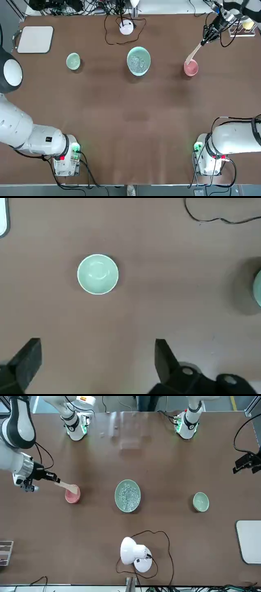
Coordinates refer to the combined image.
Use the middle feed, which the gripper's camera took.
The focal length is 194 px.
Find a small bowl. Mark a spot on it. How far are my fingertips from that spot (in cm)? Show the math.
Where the fingertips would meet: pixel (99, 342), depth ≈ 15.6 cm
Small bowl: pixel (98, 274), depth ≈ 60.1 cm
Forward = object depth − fingertip depth = 60.1 − 15.6 = 44.5 cm
Right of the fingertips ≈ -2.6 cm
Down from the fingertips ≈ -6.6 cm
Distance = √(forward² + right² + down²) = √(44.5² + (-2.6)² + (-6.6)²) = 45.1 cm
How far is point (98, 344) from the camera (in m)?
0.670
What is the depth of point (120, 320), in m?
0.655
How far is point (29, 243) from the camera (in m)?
0.597
